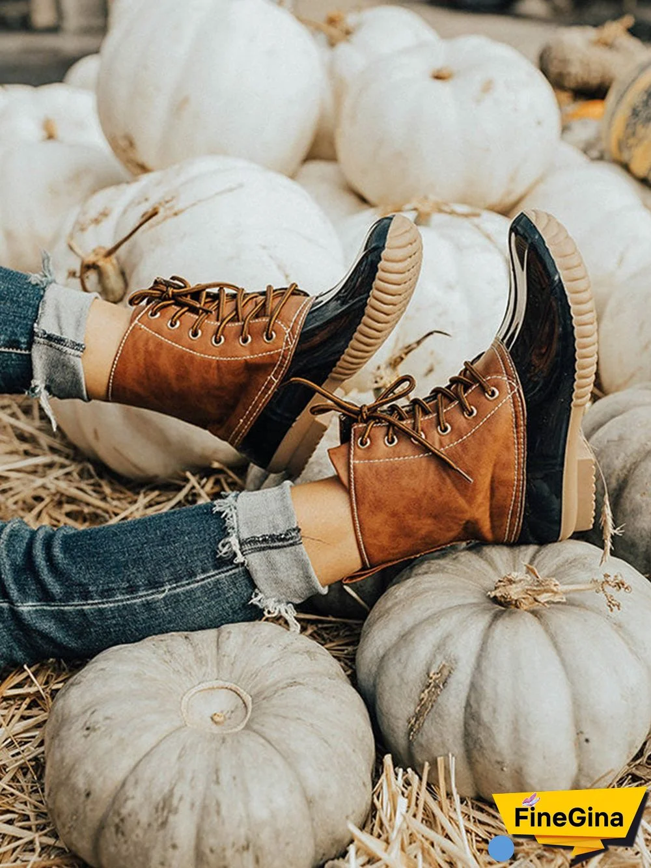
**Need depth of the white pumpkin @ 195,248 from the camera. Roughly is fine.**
Roughly 149 cm from the viewpoint.

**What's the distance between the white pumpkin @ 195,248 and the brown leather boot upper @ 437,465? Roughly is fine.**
Around 41 cm, point to point.

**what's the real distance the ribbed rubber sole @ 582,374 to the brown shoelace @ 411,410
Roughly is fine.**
I'd say 15 cm.

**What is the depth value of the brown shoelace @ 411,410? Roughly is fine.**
Looks like 125 cm.

